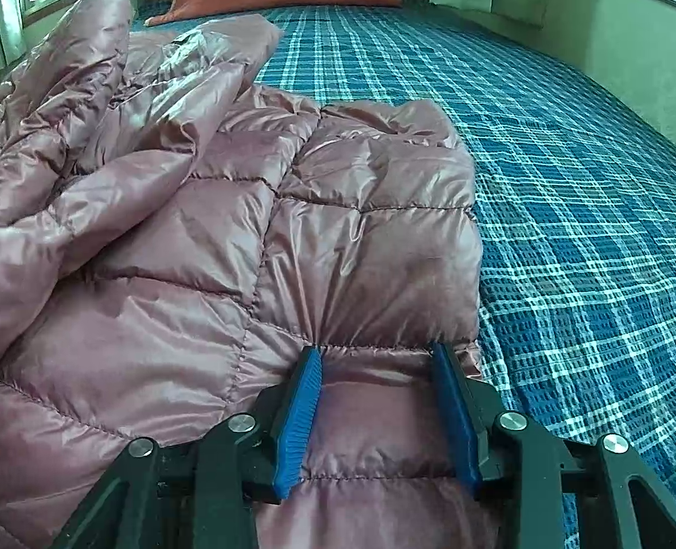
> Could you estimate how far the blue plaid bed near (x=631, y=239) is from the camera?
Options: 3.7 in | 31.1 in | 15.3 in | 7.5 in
7.5 in
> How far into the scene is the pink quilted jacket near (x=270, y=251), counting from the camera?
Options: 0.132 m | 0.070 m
0.132 m
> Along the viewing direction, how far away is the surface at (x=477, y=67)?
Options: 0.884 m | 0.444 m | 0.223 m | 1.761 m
0.444 m
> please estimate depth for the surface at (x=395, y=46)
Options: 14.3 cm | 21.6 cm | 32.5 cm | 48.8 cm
48.8 cm
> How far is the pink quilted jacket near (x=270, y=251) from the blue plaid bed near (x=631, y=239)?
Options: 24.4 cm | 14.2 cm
24.4 cm
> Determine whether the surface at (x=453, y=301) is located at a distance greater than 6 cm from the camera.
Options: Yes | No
Yes
